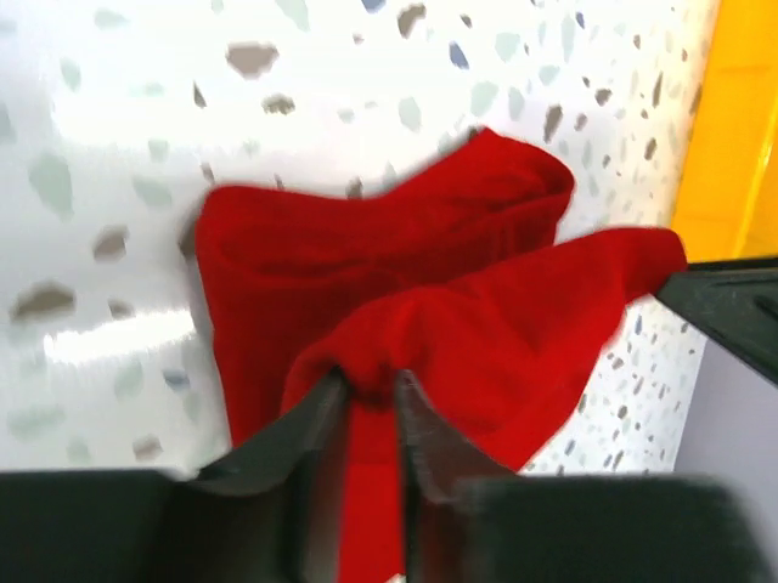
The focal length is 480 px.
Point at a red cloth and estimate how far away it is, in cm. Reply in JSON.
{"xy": [503, 290], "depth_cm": 19.1}
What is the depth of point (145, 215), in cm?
17.5
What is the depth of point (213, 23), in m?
0.171
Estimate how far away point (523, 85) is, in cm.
27.7
